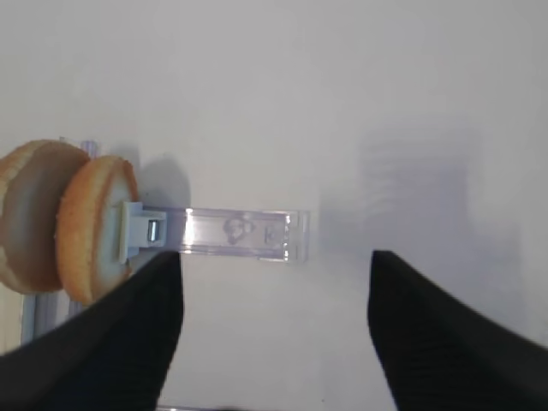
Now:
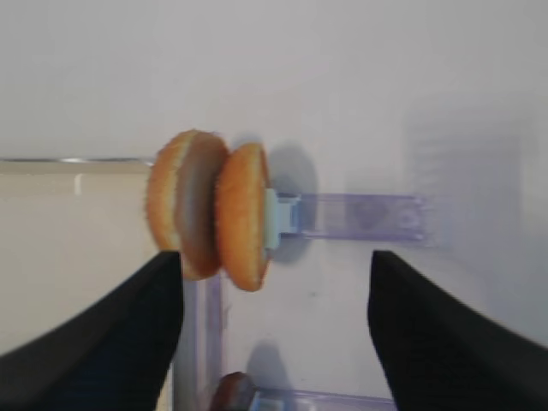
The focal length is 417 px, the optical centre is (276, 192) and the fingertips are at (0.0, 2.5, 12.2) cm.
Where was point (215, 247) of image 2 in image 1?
[54, 261]
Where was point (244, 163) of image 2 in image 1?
[88, 176]
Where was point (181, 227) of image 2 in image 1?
[6, 239]
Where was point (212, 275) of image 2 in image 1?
[57, 289]
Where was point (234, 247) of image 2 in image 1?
[66, 262]
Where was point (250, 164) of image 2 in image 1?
[93, 178]
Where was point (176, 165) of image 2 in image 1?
[10, 176]
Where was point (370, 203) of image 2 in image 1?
[238, 219]
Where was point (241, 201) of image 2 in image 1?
[77, 215]
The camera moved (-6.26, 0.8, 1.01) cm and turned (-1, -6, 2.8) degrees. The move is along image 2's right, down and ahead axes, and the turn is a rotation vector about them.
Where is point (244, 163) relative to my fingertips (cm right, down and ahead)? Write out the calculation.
Same point in image 1: (88, 176)
Lens distortion: small
With the camera's turn undone = (88, 176) rotated by (1, 6, -2.8) degrees = (138, 177)
Shift in x = 138 - 244 = -106 px
Pixels from centre = 138 - 276 = -138 px
Depth = (focal length · move right - pixels from centre · move ahead) / shift = (417 · (-6.26) - (-138) · 1.01) / (-106) = (-2610.42 - (-139.38)) / (-106) = -2471.04 / (-106) = 23.3 cm
Right of the camera = (x - centre x) · depth / focal length = (244 - 276) · 23.3 / 417 = -1.8 cm
Down from the camera = (y - centre y) · depth / focal length = (163 - 192) · 23.3 / 417 = -1.6 cm
Offset = (right, down, depth) - fingertips = (-1.8, -1.6, 23.3) - (0.0, 2.5, 12.2) = (-1.8, -4.1, 11.1) cm
Between the fingers? no
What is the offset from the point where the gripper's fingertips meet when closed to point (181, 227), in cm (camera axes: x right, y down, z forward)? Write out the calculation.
Same point in image 1: (6, 239)
Lens distortion: small
With the camera's turn undone = (6, 239) rotated by (1, 6, -2.8) degrees = (67, 240)
Shift in x = 67 - 181 = -114 px
Pixels from centre = 67 - 276 = -209 px
Depth = (focal length · move right - pixels from centre · move ahead) / shift = (417 · (-6.26) - (-209) · 1.01) / (-114) = (-2610.42 - (-211.09)) / (-114) = -2399.33 / (-114) = 21.0 cm
Right of the camera = (x - centre x) · depth / focal length = (181 - 276) · 21.0 / 417 = -4.8 cm
Down from the camera = (y - centre y) · depth / focal length = (227 - 192) · 21.0 / 417 = 1.8 cm
Offset = (right, down, depth) - fingertips = (-4.8, 1.8, 21.0) - (0.0, 2.5, 12.2) = (-4.8, -0.7, 8.8) cm
Between the fingers? no
